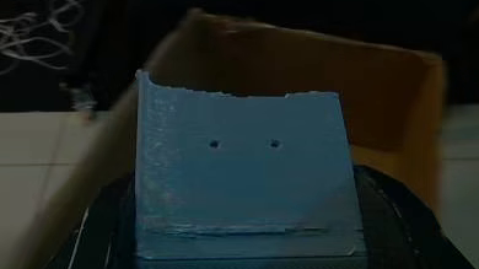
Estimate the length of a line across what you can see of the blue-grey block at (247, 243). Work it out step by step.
Real span ≈ 3.8 cm
Opposite edges: (138, 243), (362, 243)
Span in the image = 362 - 138 = 224 px
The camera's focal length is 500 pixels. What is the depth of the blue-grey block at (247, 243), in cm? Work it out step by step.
Depth = focal length × real span / span in the image = 500 × 3.8 / 224 = 8.5 cm
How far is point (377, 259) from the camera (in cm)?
8.7
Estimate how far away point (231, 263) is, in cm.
8.3
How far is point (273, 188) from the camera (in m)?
0.092
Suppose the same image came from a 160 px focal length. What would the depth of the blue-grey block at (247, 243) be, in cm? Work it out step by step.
Depth = focal length × real span / span in the image = 160 × 3.8 / 224 = 2.7 cm
